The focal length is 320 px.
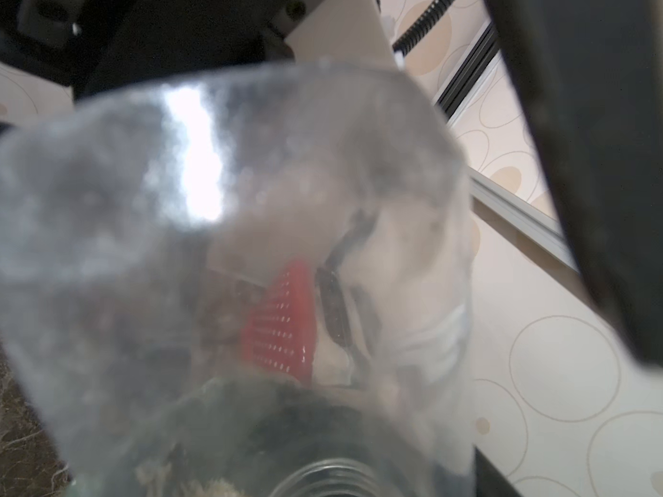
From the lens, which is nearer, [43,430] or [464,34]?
[43,430]

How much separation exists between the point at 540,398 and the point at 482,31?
0.57m

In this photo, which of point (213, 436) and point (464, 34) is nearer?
point (213, 436)

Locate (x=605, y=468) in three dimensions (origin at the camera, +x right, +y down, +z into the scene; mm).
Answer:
(251, 189, 303)

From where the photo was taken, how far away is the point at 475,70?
61.6 centimetres

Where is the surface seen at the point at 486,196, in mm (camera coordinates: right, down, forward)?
(220, -68, 477)

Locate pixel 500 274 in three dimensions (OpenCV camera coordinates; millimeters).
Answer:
(229, 34, 453)

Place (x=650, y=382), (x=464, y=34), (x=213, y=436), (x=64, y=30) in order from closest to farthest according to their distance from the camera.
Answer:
(x=213, y=436) < (x=64, y=30) < (x=650, y=382) < (x=464, y=34)

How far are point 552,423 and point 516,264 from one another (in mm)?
178

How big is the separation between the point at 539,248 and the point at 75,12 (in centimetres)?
47.8

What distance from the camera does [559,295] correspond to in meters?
0.39

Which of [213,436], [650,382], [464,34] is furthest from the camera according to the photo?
[464,34]

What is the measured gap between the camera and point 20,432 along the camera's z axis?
11.47 inches

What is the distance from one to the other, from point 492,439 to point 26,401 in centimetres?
52.0

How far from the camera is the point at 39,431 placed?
11.81 inches

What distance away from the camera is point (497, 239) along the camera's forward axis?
47.4cm

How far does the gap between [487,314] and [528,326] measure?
0.06 metres

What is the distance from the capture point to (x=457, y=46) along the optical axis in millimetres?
610

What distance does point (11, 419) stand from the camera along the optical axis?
294mm

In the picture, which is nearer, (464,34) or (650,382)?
(650,382)

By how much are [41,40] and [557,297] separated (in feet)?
1.53

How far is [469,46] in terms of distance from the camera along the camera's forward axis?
614 mm

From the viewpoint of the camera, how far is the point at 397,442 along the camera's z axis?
5.3 cm
